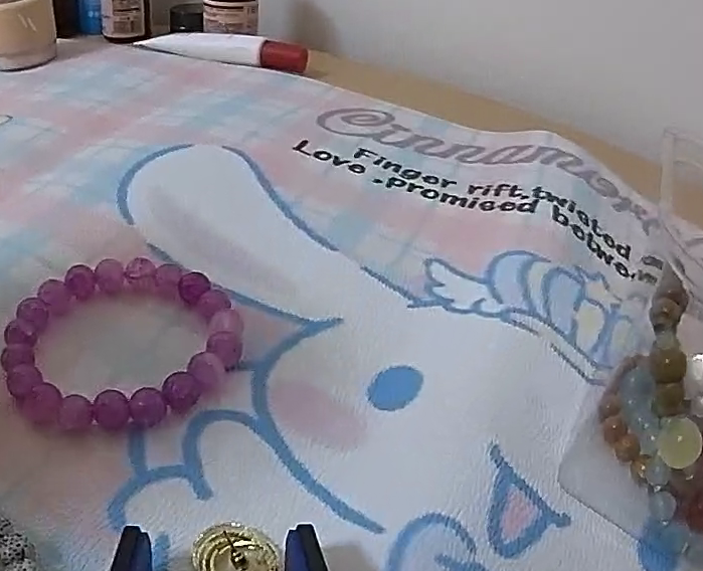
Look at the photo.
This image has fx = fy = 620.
**In terms of depth, which comes first from the camera: point (x=113, y=80) or point (x=345, y=484)? Answer in JSON.**
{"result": "point (x=345, y=484)"}

**Depth of point (x=436, y=233) from the viewer (centimetres)? Answer in JSON.**
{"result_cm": 24.1}

**What is the distance between the camera and point (x=567, y=422) (centimetres)? Answer in JSON.**
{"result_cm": 17.0}

